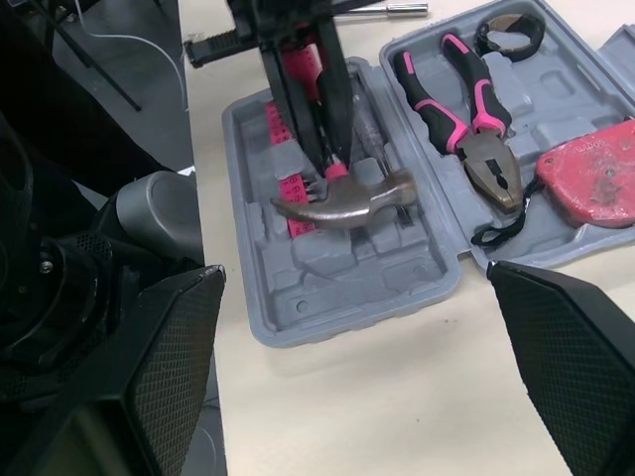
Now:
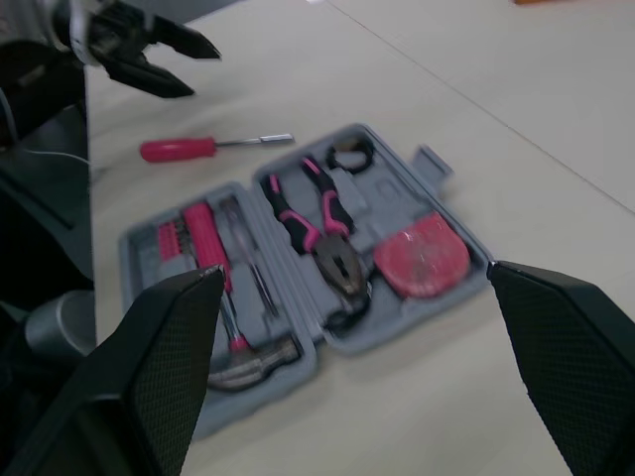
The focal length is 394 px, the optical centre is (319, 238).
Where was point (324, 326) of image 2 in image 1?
[472, 241]
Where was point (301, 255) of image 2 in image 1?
[442, 154]
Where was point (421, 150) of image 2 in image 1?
[624, 32]
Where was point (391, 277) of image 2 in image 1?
[565, 193]
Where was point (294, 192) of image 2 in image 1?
[433, 77]
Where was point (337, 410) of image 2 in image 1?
[478, 336]
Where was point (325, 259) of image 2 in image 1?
[476, 162]
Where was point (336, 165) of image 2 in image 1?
[492, 47]
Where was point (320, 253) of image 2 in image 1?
[469, 154]
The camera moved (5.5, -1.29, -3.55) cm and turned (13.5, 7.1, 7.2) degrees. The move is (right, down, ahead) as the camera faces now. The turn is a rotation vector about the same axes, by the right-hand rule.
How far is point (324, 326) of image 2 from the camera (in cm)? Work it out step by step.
Same point in image 1: (472, 241)
Lens distortion: small
Corrected for the turn = (472, 241) rotated by (-13.5, -7.1, -7.2) degrees = (426, 317)
Disparity in x = 426 - 324 = 102 px
Pixels from centre = 426 - 319 = 107 px
Depth = (focal length · move right - pixels from centre · move ahead) / disparity = (394 · 5.5 - 107 · (-3.55)) / 102 = (2167 - (-379.85)) / 102 = 2546.85 / 102 = 25.0 cm
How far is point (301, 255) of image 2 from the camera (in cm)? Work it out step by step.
Same point in image 1: (442, 154)
Lens distortion: small
Corrected for the turn = (442, 154) rotated by (-13.5, -7.1, -7.2) degrees = (383, 238)
Disparity in x = 383 - 301 = 82 px
Pixels from centre = 383 - 319 = 64 px
Depth = (focal length · move right - pixels from centre · move ahead) / disparity = (394 · 5.5 - 64 · (-3.55)) / 82 = (2167 - (-227.2)) / 82 = 2394.2 / 82 = 29.2 cm
